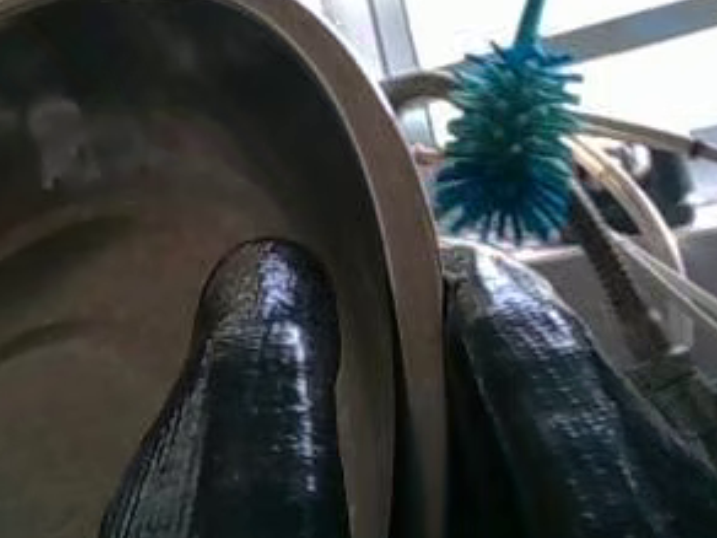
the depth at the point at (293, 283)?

0.084 m

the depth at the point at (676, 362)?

0.422 m

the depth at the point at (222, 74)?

0.150 m

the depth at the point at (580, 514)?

0.065 m

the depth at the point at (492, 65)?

0.450 m

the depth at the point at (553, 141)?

0.432 m

